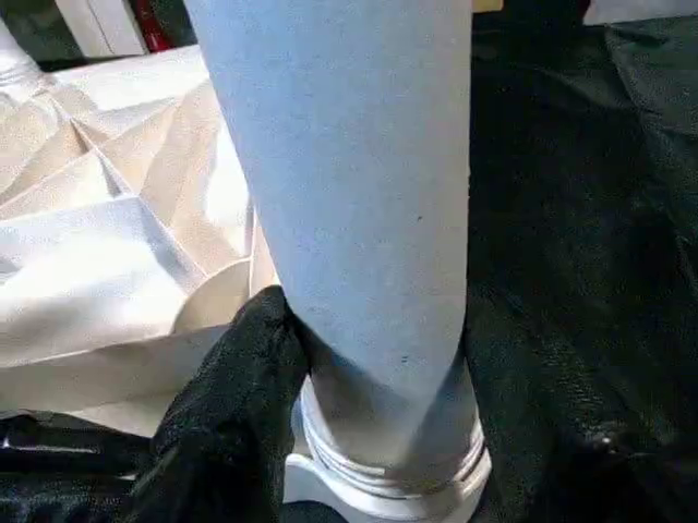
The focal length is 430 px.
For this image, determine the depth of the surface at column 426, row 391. I'd estimate 9.2 cm.
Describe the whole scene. A thick, pale column with a ringed base stands between the dark fingers of a gripper. To the left is a white panel with a lattice of raised ribs, lit brightly in places. Dark, wrinkled material covers much of the right side.
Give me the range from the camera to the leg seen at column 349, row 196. Around 6.8 cm.
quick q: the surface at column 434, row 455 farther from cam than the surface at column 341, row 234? Yes
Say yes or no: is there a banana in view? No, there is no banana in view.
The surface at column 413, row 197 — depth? Around 7.0 cm.
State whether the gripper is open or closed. The gripper's dark fingers are open around the pale column, with one on each side of it.
